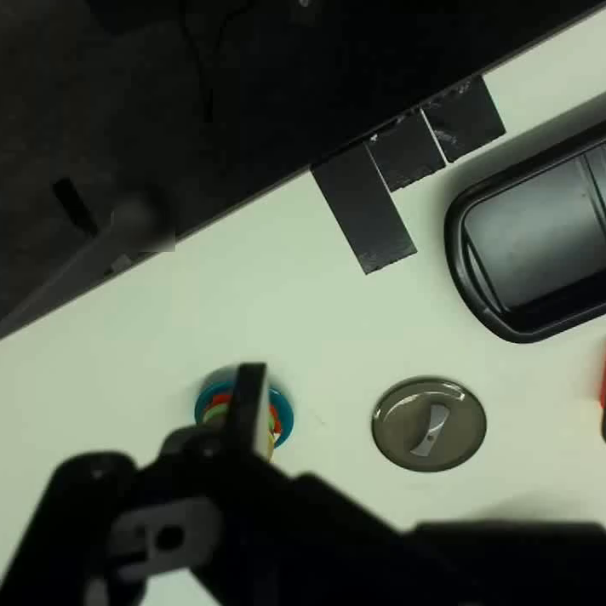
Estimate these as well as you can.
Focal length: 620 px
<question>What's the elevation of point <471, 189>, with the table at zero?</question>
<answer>1.0 in</answer>
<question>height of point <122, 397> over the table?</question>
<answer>0.0 in</answer>
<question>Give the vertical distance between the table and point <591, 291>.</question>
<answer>0.7 in</answer>
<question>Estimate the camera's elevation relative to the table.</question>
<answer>20.4 in</answer>
